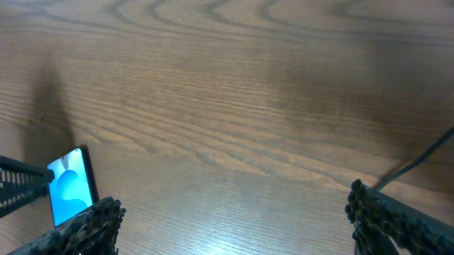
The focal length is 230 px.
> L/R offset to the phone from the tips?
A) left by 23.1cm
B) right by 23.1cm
A) left by 23.1cm
